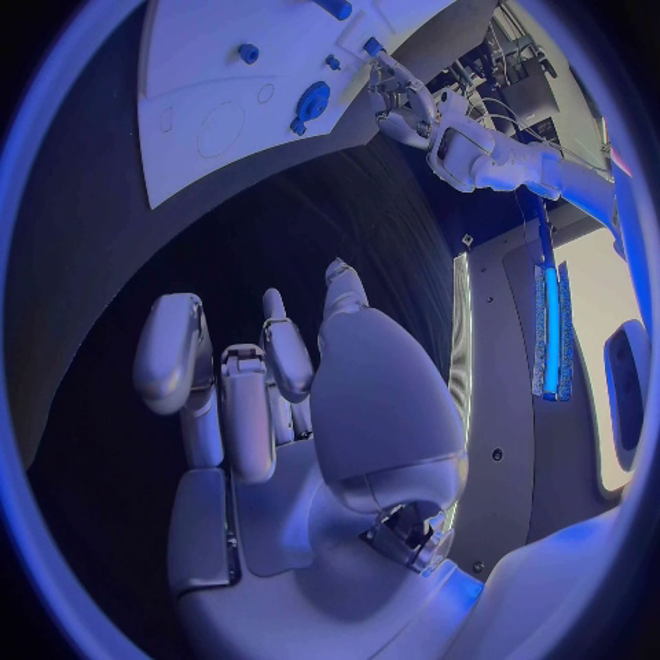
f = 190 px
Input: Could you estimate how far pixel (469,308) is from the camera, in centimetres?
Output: Around 184.8 centimetres.
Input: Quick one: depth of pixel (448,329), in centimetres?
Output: Depth: 169.0 centimetres.
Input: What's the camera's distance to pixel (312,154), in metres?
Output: That's 0.399 metres.
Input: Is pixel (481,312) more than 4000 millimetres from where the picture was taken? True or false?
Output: false
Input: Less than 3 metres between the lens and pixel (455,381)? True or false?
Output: true
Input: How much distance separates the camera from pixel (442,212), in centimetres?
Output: Close to 238.2 centimetres.
